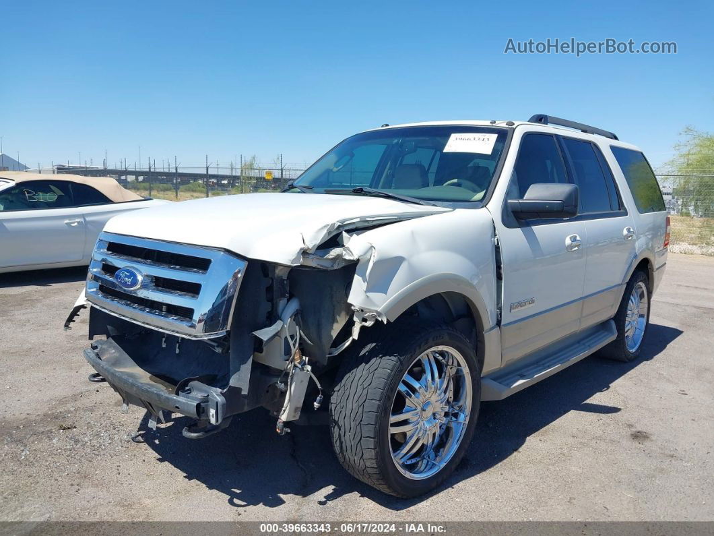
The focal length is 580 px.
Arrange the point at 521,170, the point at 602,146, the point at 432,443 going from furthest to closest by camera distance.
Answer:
the point at 602,146 > the point at 521,170 > the point at 432,443

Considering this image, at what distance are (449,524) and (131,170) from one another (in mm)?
36838

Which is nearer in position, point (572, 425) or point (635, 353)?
point (572, 425)

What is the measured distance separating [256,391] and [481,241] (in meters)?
1.55

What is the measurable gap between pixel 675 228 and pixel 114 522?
17.2 metres

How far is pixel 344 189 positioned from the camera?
418cm

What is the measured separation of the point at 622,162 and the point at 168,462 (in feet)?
15.2

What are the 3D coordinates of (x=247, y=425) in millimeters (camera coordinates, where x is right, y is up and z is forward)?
(-746, -1074, 3982)

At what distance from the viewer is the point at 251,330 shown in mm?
2770

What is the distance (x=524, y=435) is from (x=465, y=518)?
121cm

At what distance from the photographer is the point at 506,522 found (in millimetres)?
2953

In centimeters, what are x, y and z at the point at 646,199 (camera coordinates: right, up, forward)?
(285, 68, 577)

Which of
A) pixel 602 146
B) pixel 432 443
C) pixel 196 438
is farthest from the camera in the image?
pixel 602 146

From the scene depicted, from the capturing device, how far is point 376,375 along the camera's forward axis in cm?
283

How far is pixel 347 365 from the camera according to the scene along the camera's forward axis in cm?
295

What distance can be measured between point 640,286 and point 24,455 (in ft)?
17.8

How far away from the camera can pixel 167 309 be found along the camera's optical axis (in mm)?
2904

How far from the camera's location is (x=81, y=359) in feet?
17.0

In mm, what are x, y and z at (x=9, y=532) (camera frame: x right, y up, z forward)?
(-1629, -1242, 2740)

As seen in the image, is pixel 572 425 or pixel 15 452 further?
pixel 572 425

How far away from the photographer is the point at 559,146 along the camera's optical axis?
4.54 meters

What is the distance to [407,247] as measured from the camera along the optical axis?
115 inches
